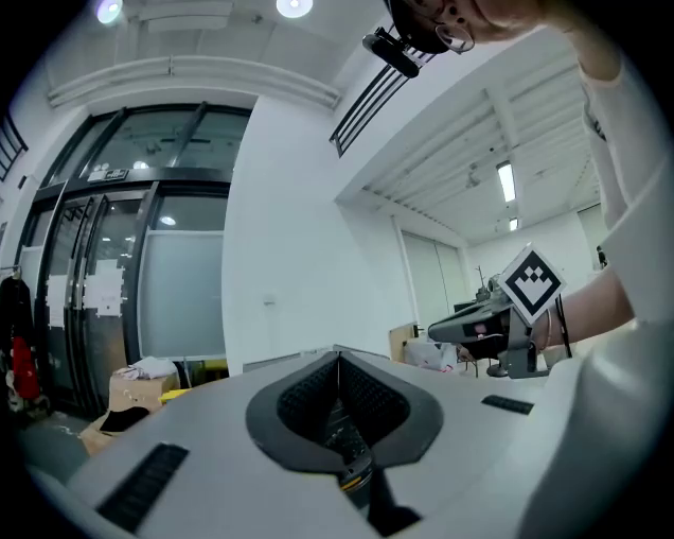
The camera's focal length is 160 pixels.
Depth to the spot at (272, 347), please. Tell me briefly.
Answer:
It's 3.9 ft away.
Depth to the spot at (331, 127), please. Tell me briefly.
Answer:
It's 7.9 ft away.
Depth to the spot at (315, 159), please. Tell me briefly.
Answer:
It's 6.4 ft away.
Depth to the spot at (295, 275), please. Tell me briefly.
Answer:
It's 4.7 ft away.
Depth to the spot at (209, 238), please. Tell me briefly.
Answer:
It's 4.6 ft away.
